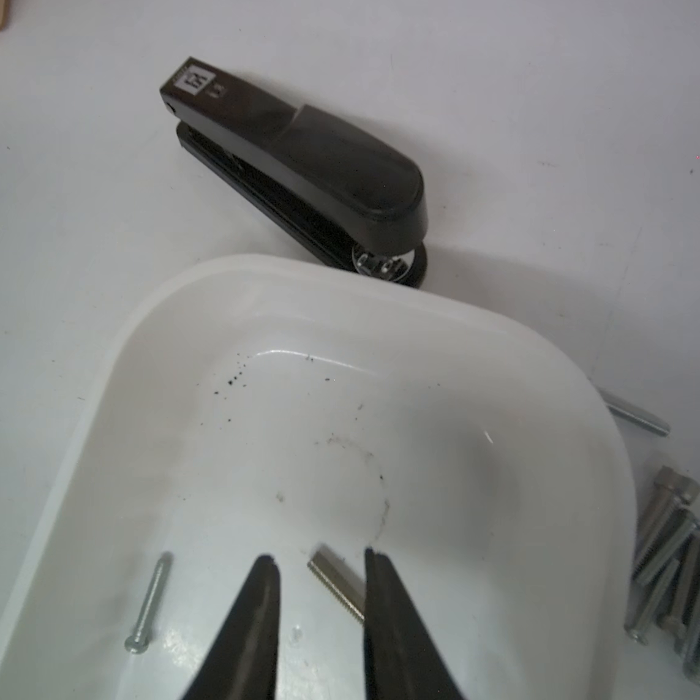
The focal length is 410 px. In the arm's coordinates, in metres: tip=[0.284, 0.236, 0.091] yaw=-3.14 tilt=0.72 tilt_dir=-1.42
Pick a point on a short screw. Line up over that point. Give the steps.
Short screw: at (136, 642)
Going straight down, the gripper lands at: (337, 523)
Gap right in the picture ≈ -0.084 m
Gap up in the picture ≈ -0.045 m
Picture right, in the arm's axes = (cos(yaw), sin(yaw)) = (cos(-3.14), sin(-3.14)) = (-1.000, -0.002)
Picture up, in the arm's axes = (-sin(yaw), cos(yaw)) = (0.002, -1.000)
Move = gap right × picture right + gap up × picture up = -0.084 × (-1.000, -0.002) + (-0.045) × (0.002, -1.000) = (0.084, 0.045) m
Goal = tip + move = (0.284, 0.236) + (0.084, 0.045) = (0.368, 0.281) m
Length of the move = √(0.084² + 0.045²) = 0.095 m
Lined up already (within 0.02 m)? 0.095 ≥ 0.02, so no
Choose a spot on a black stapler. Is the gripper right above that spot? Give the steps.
Black stapler: at (324, 177)
Going straight down, the gripper lands at: (337, 523)
Gap right in the picture ≈ 0.000 m
Gap up in the picture ≈ 0.118 m
Picture right, in the arm's axes = (cos(yaw), sin(yaw)) = (cos(-3.14), sin(-3.14)) = (-1.000, -0.002)
Picture up, in the arm's axes = (-sin(yaw), cos(yaw)) = (0.002, -1.000)
Move = gap right × picture right + gap up × picture up = 0.000 × (-1.000, -0.002) + 0.118 × (0.002, -1.000) = (0.000, -0.118) m
Goal = tip + move = (0.284, 0.236) + (0.000, -0.118) = (0.284, 0.118) m
Length of the move = √(0.000² + (-0.118)²) = 0.118 m
Lined up (within 0.02 m)? 0.118 ≥ 0.02, so no
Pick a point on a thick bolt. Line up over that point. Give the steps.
Thick bolt: at (639, 626)
Going straight down, the gripper lands at: (337, 523)
Gap right in the picture ≈ 0.112 m
Gap up in the picture ≈ -0.031 m
Picture right, in the arm's axes = (cos(yaw), sin(yaw)) = (cos(-3.14), sin(-3.14)) = (-1.000, -0.002)
Picture up, in the arm's axes = (-sin(yaw), cos(yaw)) = (0.002, -1.000)
Move = gap right × picture right + gap up × picture up = 0.112 × (-1.000, -0.002) + (-0.031) × (0.002, -1.000) = (-0.112, 0.031) m
Goal = tip + move = (0.284, 0.236) + (-0.112, 0.031) = (0.172, 0.267) m
Length of the move = √((-0.112)² + 0.031²) = 0.116 m
Lined up already (within 0.02 m)? 0.116 ≥ 0.02, so no
